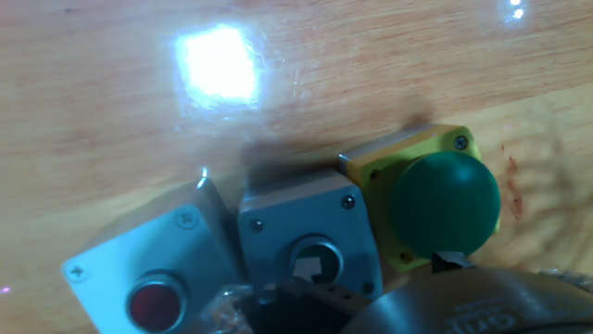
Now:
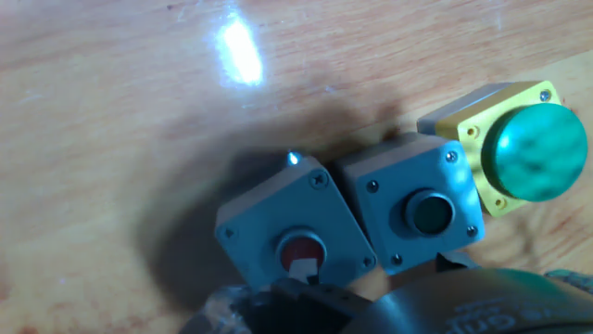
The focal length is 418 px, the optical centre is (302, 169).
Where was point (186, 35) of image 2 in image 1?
[85, 44]
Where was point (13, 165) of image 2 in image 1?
out of view
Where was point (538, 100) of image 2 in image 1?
[452, 148]
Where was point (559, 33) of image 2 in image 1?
[499, 75]
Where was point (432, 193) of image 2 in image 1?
[319, 241]
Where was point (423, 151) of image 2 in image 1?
[318, 193]
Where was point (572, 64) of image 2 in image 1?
[513, 109]
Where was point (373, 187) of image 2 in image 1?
[257, 227]
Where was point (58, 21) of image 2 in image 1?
out of view
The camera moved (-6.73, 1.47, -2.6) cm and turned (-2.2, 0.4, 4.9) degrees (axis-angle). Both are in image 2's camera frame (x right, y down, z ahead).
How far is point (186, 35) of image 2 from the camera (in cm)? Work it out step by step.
In image 1: (85, 44)
Lens distortion: small
Corrected for the turn = (85, 44) rotated by (2.2, -0.4, -4.9) degrees = (68, 45)
Shift in x = 68 - 186 = -118 px
Pixels from centre = 68 - 302 = -234 px
Depth = (focal length × move right - pixels from centre × move ahead) / shift = (418 × (-6.73) - (-234) × (-2.6)) / (-118) = (-2813.14 - 608.4) / (-118) = -3421.54 / (-118) = 29.0 cm
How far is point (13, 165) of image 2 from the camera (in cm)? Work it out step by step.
In image 1: out of view, so can't triangulate
Depth by eye ≈ 29.1 cm
